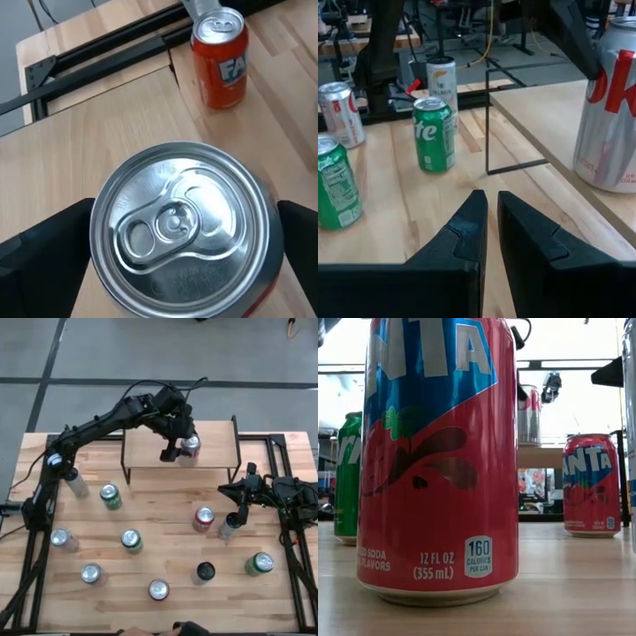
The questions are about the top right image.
> To get my fingers lined up with the silver Diet Coke can at (635, 101), which way and how far do I move sideways? Use metres. Roughly is fine.
right 0.10 m
> How much approach distance remains between the fingertips and the silver Diet Coke can at (635, 101)? Use metres. Roughly is fine.
around 0.09 m
